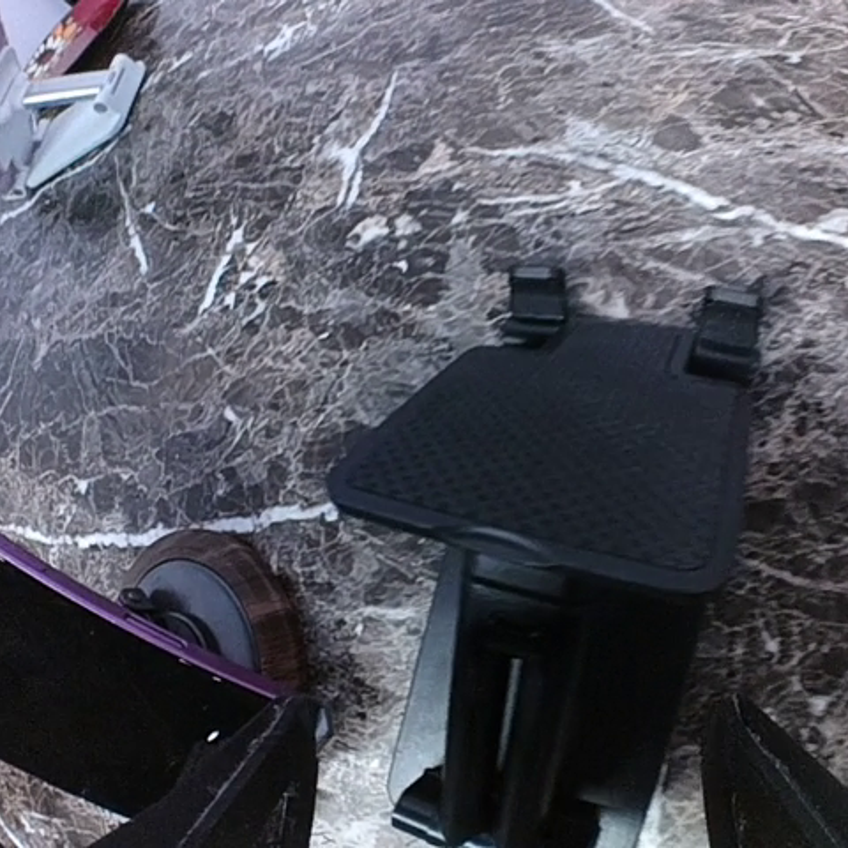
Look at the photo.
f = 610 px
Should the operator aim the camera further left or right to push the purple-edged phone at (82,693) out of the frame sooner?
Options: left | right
right
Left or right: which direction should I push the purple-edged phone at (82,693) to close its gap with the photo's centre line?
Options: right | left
right
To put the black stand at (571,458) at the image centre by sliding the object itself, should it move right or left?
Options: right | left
left
